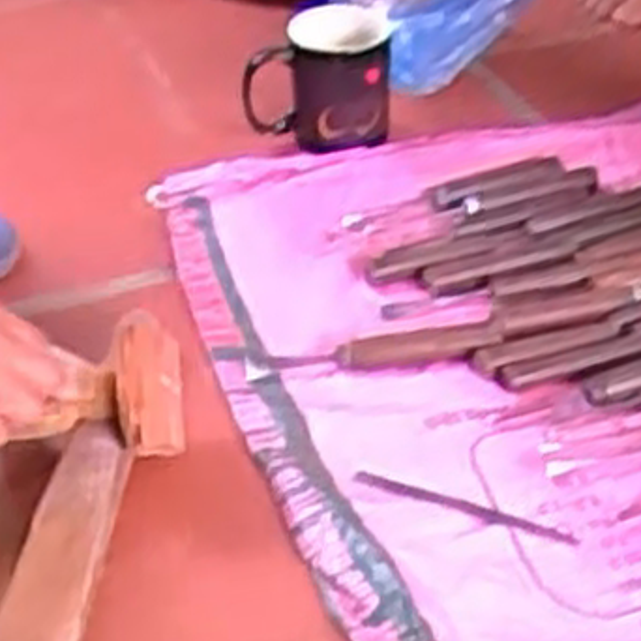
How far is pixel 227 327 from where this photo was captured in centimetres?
94.4

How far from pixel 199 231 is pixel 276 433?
214 millimetres

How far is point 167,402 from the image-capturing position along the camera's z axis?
0.824 meters

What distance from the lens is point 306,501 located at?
2.653 ft

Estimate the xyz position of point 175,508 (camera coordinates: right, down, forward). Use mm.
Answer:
(-84, 110, 832)

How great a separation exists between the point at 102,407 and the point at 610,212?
0.409 m

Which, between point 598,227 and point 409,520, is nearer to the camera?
point 409,520

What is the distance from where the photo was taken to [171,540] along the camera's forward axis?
815mm

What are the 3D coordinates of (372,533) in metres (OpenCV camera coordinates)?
(0.029, 0.119, 0.795)

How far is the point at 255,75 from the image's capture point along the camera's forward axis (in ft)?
3.540

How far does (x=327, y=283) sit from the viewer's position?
977 millimetres

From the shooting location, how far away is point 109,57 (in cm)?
128.6

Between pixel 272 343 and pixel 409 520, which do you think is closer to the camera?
pixel 409 520

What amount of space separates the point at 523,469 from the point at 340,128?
37.0 cm

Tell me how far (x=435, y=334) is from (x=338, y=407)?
0.090 meters

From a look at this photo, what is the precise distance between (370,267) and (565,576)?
0.977 ft

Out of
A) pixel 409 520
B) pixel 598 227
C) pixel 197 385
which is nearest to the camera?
pixel 409 520

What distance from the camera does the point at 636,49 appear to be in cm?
123.8

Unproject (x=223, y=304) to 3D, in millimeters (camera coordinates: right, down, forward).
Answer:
(-65, -10, 970)

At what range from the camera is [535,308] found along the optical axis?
934 millimetres

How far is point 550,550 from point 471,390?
134 millimetres

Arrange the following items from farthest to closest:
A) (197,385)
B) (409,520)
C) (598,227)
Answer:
1. (598,227)
2. (197,385)
3. (409,520)
